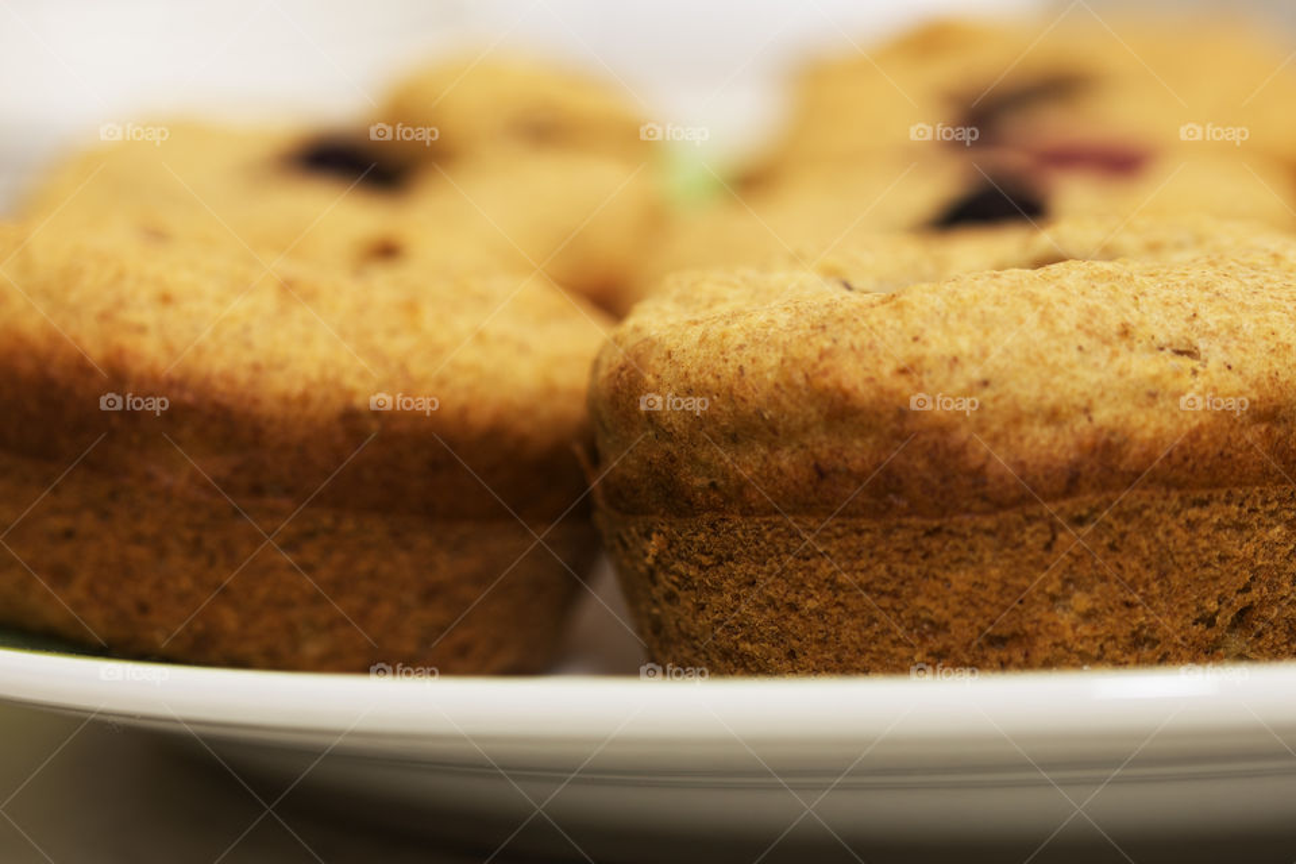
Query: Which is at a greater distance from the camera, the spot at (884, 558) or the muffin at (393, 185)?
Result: muffin at (393, 185)
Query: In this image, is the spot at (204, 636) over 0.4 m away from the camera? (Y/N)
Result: N
